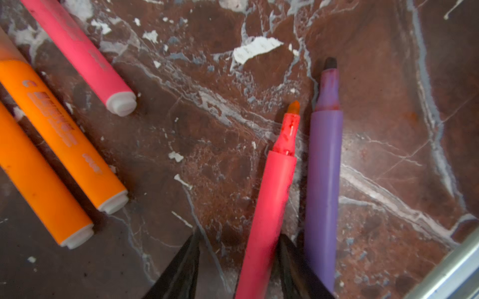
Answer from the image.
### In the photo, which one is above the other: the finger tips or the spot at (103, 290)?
In the photo, the finger tips are above the spot at (103, 290).

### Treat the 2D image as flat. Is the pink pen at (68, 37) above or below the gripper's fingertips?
In the 2D image, the pink pen at (68, 37) is above the gripper's fingertips.

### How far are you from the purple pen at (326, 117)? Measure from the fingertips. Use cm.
That's about 7.9 cm.

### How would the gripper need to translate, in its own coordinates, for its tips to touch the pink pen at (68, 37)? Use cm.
Should be 8.9 cm to the left, 9.7 cm up and 4.4 cm forward.

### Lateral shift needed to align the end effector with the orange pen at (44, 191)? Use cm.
Around 11.1 cm to the left.

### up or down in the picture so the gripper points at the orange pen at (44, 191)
The gripper should go up.

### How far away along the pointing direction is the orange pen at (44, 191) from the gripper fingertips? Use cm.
1.6 cm ahead.

